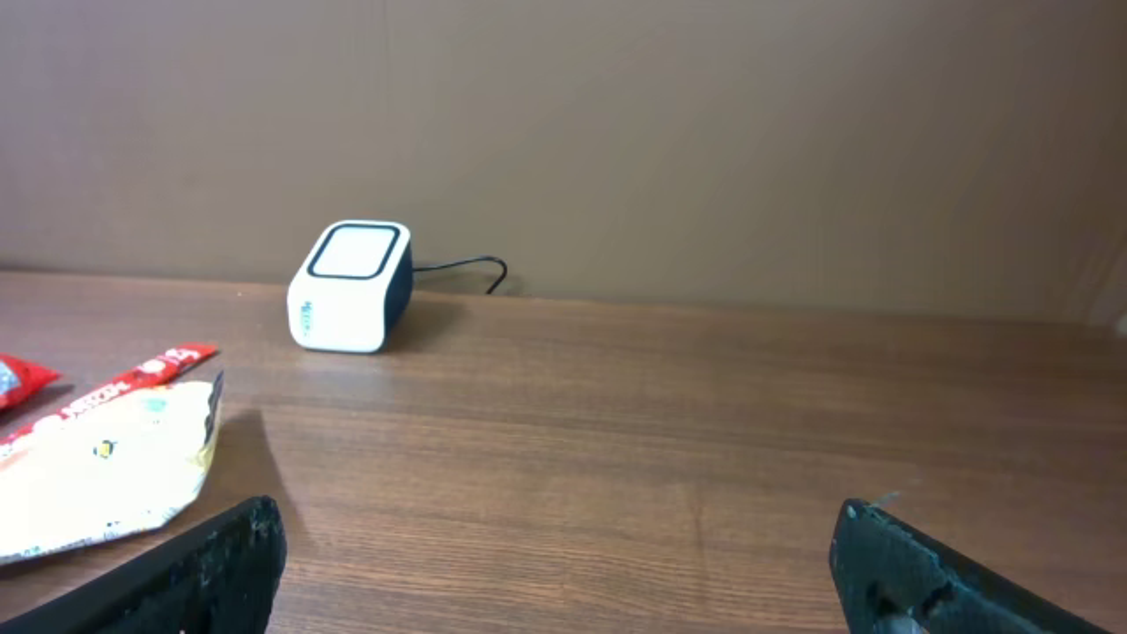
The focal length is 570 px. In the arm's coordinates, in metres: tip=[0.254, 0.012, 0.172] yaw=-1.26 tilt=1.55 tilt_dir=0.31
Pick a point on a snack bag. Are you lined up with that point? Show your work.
Snack bag: pixel (95, 485)
Going straight down, the gripper lands: below the image
Offset right in the image ≈ -0.250 m
Offset up in the image ≈ 0.164 m
Image right, in the arm's axes = (cos(yaw), sin(yaw)) = (cos(-1.26), sin(-1.26)) = (0.306, -0.952)
Image up, in the arm's axes = (-sin(yaw), cos(yaw)) = (0.952, 0.306)
Move = offset right × image right + offset up × image up = -0.250 × (0.306, -0.952) + 0.164 × (0.952, 0.306) = (0.080, 0.288) m
New position = tip + move = (0.254, 0.012) + (0.080, 0.288) = (0.334, 0.300) m
Length of the move = √(0.080² + 0.288²) = 0.299 m
Lined up (within 0.02 m)? 0.299 ≥ 0.02, so no
